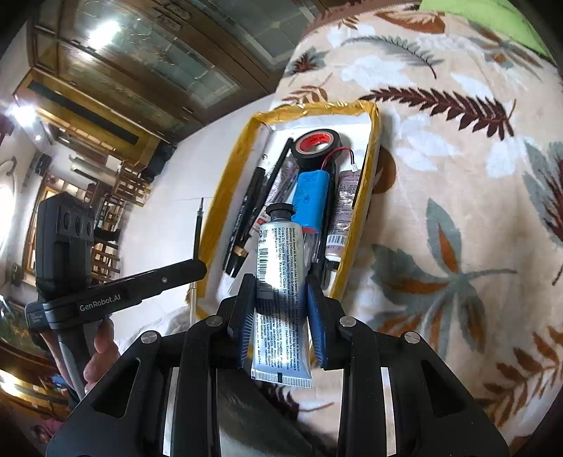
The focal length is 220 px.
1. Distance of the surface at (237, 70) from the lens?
113.7 cm
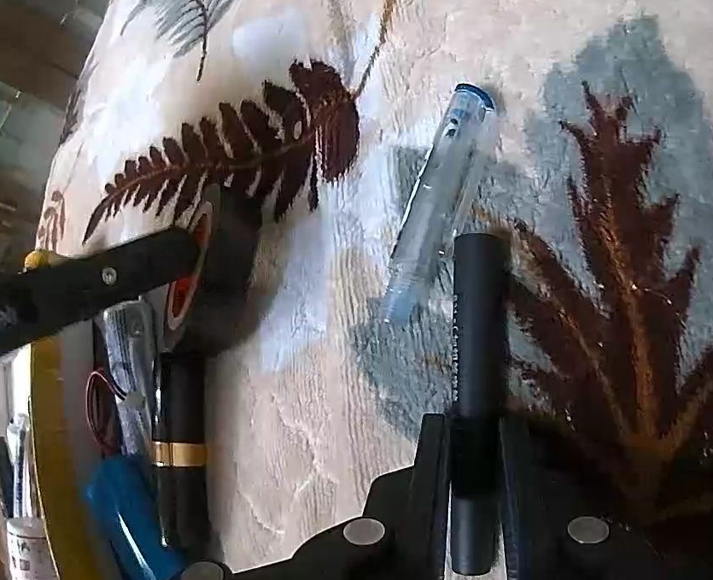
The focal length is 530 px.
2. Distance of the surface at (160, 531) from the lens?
18.3 cm
